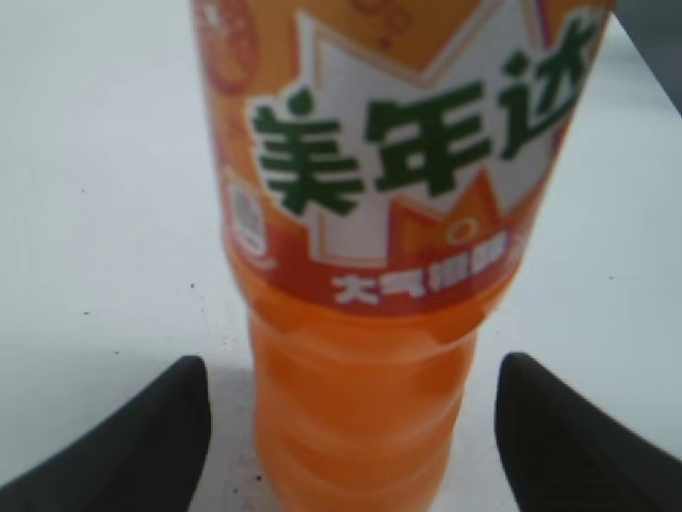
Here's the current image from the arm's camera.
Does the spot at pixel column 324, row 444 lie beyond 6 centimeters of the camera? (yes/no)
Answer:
Yes.
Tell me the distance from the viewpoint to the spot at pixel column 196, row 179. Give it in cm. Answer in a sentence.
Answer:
The spot at pixel column 196, row 179 appears at a camera distance of 28.2 centimeters.
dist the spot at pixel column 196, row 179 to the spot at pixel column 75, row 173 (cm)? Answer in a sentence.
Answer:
From the spot at pixel column 196, row 179 to the spot at pixel column 75, row 173 it is 6.4 centimeters.
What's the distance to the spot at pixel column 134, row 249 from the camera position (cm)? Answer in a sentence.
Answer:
The range from the camera to the spot at pixel column 134, row 249 is 24.3 centimeters.
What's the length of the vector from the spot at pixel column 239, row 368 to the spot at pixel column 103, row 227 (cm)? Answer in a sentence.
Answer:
The 3D distance between the spot at pixel column 239, row 368 and the spot at pixel column 103, row 227 comes to 10.9 centimeters.
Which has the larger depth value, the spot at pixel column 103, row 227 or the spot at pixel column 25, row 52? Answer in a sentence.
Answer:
Comparing the spot at pixel column 25, row 52 and the spot at pixel column 103, row 227, the more distant object is the spot at pixel column 25, row 52.
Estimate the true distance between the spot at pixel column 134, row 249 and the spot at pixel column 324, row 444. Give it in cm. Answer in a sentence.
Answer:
The distance of the spot at pixel column 134, row 249 from the spot at pixel column 324, row 444 is about 16.2 centimeters.
